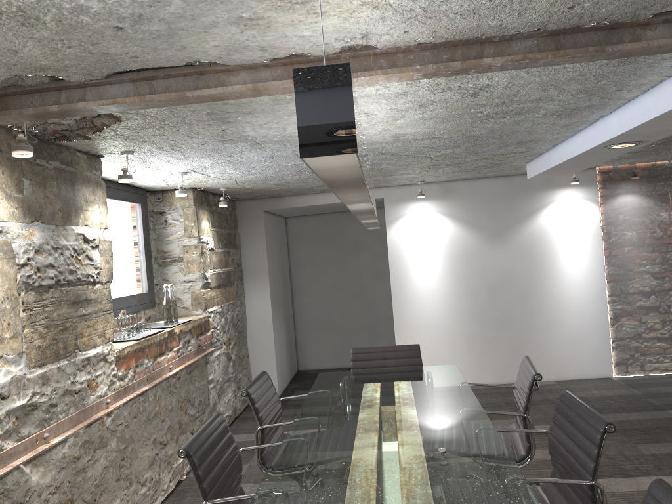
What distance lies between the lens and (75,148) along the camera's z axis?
9.85ft

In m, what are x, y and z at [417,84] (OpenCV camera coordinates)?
(0.32, -0.67, 2.32)

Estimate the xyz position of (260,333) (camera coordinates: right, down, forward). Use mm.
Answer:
(-814, 870, 6250)

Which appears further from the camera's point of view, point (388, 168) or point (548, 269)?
point (548, 269)

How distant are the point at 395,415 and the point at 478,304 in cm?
351

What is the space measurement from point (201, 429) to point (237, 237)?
12.8ft

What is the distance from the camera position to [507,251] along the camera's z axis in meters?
6.02

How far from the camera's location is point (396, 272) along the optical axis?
612 cm

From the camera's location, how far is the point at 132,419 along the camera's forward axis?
3379 millimetres

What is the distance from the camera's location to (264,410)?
3114 millimetres

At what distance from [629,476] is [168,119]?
3.33 metres

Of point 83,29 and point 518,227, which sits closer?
point 83,29

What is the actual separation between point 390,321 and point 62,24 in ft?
20.8

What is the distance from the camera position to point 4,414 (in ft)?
7.52

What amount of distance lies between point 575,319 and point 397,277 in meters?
1.87

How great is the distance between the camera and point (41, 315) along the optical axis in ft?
8.52

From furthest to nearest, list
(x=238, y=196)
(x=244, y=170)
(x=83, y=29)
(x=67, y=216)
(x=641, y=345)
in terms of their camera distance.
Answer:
(x=238, y=196) > (x=641, y=345) > (x=244, y=170) > (x=67, y=216) > (x=83, y=29)

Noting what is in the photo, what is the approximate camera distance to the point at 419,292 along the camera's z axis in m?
6.10

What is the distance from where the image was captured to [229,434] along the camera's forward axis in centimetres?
257

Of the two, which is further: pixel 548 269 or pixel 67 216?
pixel 548 269

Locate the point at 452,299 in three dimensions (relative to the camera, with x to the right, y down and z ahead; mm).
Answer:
(1216, 497, 6075)

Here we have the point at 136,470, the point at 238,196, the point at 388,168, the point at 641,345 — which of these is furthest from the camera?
the point at 238,196

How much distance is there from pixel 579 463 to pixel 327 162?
186 centimetres
